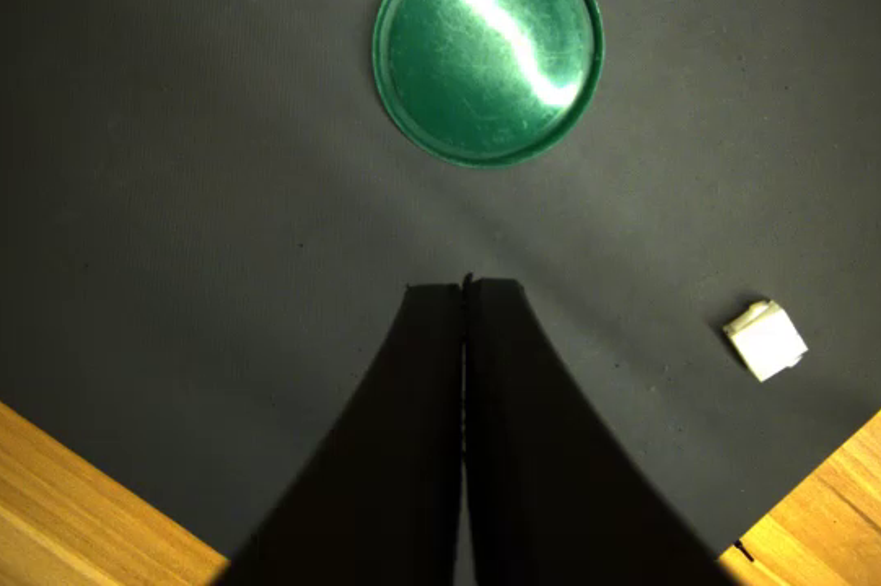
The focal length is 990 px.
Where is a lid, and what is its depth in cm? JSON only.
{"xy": [489, 33], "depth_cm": 31.0}
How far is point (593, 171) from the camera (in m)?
0.323
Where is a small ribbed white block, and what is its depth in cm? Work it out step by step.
Location: (764, 337)
Opposite edges: (747, 311), (784, 367)
Apparent size = √((784 − 747)² + (367 − 311)²) = 67 px
True size ≈ 2.3 cm
Depth = focal length × true size / apparent size = 990 × 2.3 / 67 = 34.0 cm
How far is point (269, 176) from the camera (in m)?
0.314
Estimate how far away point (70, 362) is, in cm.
32.3
